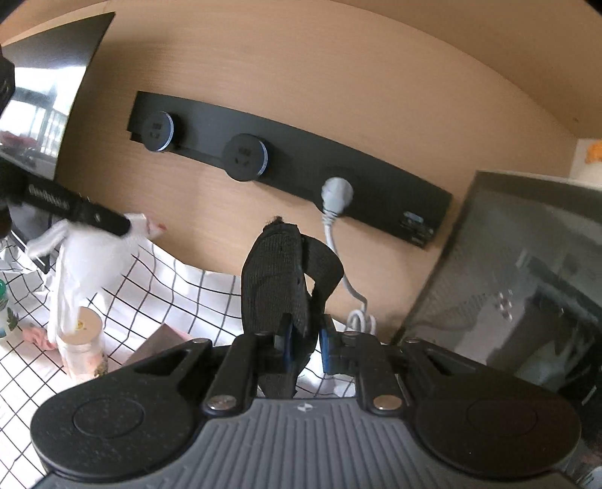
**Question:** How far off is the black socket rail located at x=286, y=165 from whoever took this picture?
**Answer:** 0.343 m

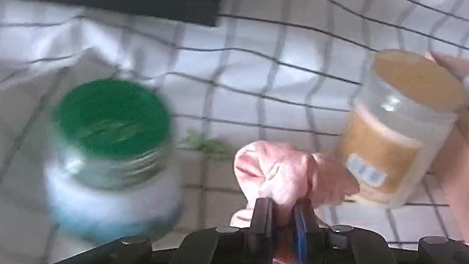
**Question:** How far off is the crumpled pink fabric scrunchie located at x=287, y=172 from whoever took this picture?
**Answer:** 0.145 m

